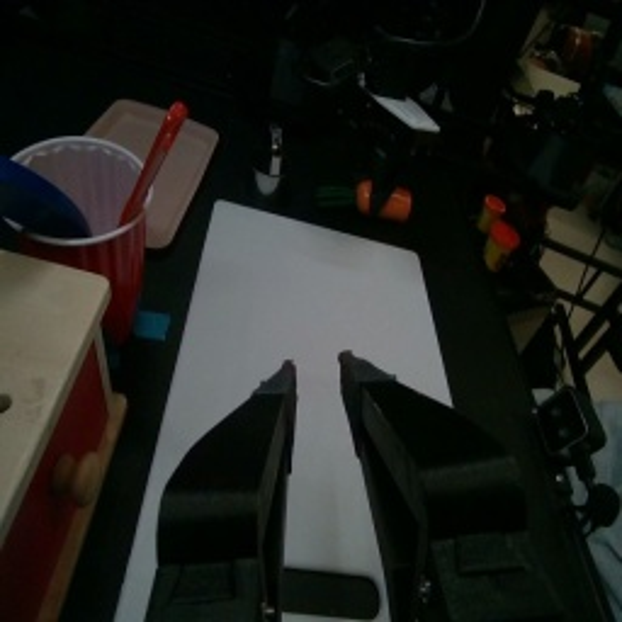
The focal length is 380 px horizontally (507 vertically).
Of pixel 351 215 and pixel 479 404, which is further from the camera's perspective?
pixel 351 215

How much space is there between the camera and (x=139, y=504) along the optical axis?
26.8cm

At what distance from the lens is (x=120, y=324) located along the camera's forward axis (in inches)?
11.70

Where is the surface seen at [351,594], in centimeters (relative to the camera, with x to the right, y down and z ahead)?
(2.8, 15.0, 27.0)

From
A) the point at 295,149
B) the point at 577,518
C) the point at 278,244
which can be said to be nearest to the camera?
the point at 577,518

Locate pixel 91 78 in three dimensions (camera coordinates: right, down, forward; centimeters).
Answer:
(-31.0, -24.9, 52.9)

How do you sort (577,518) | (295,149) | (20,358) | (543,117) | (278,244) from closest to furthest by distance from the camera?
(20,358) → (577,518) → (278,244) → (295,149) → (543,117)

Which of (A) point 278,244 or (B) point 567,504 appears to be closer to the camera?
(B) point 567,504

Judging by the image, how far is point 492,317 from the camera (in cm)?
47.5

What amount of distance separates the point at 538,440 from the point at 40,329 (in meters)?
0.430

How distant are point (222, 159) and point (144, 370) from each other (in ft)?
0.876

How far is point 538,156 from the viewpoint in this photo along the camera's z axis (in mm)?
687

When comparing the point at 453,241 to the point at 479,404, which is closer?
the point at 479,404

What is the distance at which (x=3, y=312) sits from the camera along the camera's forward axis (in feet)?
0.637

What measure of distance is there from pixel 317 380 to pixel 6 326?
237 mm

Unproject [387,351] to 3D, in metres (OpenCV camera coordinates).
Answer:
(0.079, 0.029, 0.402)

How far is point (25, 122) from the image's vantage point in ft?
1.468

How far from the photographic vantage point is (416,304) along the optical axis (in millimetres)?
451

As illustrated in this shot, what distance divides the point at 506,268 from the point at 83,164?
86.0cm

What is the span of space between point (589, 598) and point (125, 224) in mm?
424

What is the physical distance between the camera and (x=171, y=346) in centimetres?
34.0

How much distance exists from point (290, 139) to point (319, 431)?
36.9 cm

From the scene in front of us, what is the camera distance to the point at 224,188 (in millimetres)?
476
